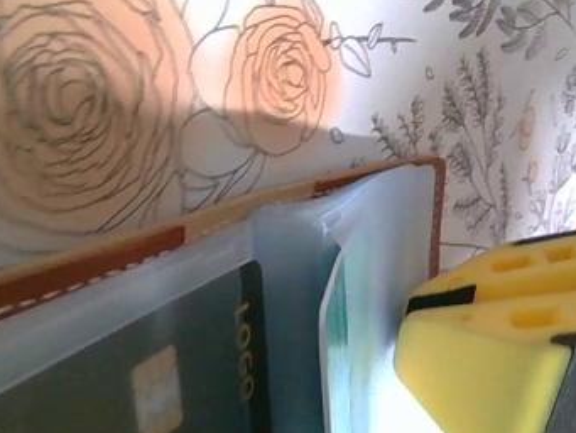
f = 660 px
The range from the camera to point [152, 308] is 8 cm.
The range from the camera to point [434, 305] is 15 cm.
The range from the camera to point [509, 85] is 20 cm.
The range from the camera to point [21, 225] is 9 cm.
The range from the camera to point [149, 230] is 10 cm.
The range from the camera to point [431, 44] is 16 cm.
